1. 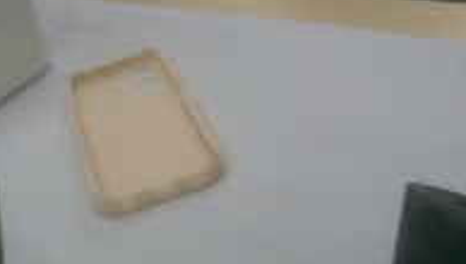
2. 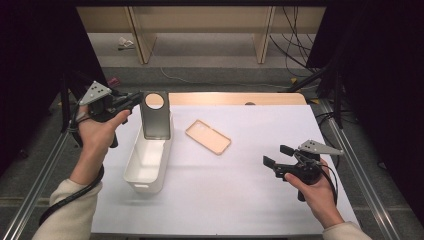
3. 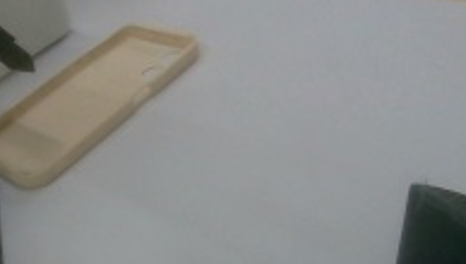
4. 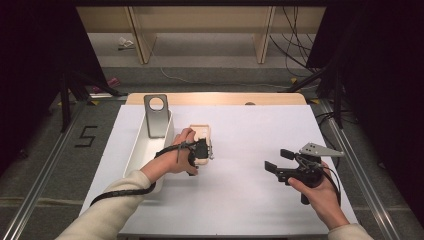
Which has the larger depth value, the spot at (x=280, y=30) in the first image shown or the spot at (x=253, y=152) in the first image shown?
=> spot at (x=280, y=30) in the first image shown
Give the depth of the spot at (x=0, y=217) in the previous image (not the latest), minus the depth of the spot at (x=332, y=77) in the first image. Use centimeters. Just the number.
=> -9.2
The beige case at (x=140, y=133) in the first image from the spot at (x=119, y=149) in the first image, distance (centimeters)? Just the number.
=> 2.0
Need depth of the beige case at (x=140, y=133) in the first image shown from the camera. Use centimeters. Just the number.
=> 35.6
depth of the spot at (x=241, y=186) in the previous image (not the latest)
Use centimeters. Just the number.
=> 28.3
